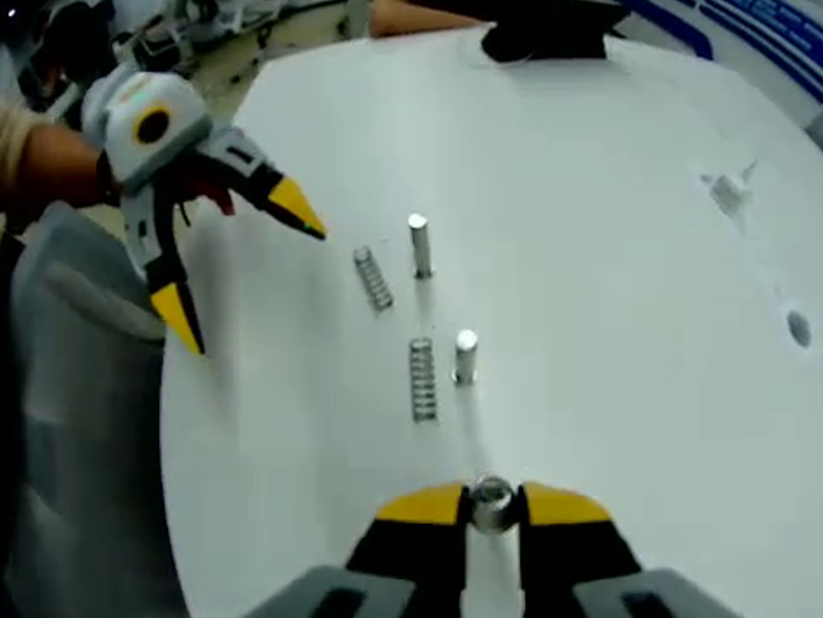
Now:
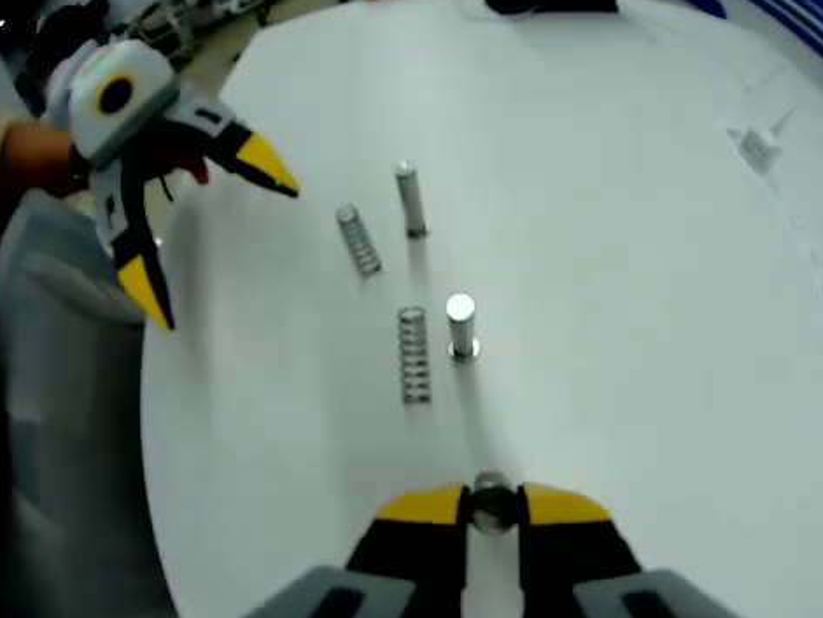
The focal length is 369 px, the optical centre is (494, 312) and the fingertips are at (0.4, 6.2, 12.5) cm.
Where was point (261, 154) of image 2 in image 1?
[292, 198]
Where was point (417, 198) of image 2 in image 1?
[427, 246]
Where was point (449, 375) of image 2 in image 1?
[452, 397]
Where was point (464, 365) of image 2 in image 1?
[465, 389]
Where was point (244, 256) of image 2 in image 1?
[265, 284]
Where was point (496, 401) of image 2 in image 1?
[493, 420]
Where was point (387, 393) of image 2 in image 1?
[397, 411]
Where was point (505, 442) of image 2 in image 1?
[503, 455]
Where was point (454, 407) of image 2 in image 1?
[457, 424]
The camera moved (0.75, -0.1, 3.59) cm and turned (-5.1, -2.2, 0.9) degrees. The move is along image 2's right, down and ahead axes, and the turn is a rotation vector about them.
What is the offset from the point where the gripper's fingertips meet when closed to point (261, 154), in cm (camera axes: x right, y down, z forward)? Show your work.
Match in image 1: (292, 198)
Lens distortion: too large to triangulate
Depth by eye ≈ 16.2 cm
Right of the camera ≈ -13.0 cm
Down from the camera ≈ -8.8 cm
Offset = (right, down, depth) − fingertips = (-13.0, -8.8, 16.2) − (0.4, 6.2, 12.5) = (-13.4, -15.0, 3.7) cm
Would closing now pinch that exact spot? no
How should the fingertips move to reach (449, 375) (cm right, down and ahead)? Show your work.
Match in image 1: (452, 397)
Lens distortion: small
Without the rotation = (452, 397) rotated by (5.1, 2.2, -0.9) degrees = (468, 363)
Disparity in x = 468 − 449 = 19 px
Pixels from centre = 468 − 494 = -26 px
Depth = (focal length × move right − pixels from centre × move ahead) ÷ disparity = (369 × 0.75 − (-26) × 3.59) ÷ 19 = (276.75 − (-93.34)) ÷ 19 = 370.09 ÷ 19 = 19.5 cm
Right of the camera = (x − centre x) × depth ÷ focal length = (449 − 494) × 19.5 ÷ 369 = -2.4 cm
Down from the camera = (y − centre y) × depth ÷ focal length = (375 − 312) × 19.5 ÷ 369 = 3.3 cm
Offset = (right, down, depth) − fingertips = (-2.4, 3.3, 19.5) − (0.4, 6.2, 12.5) = (-2.8, -2.9, 7.0) cm
Would closing now pinch that exact spot? no
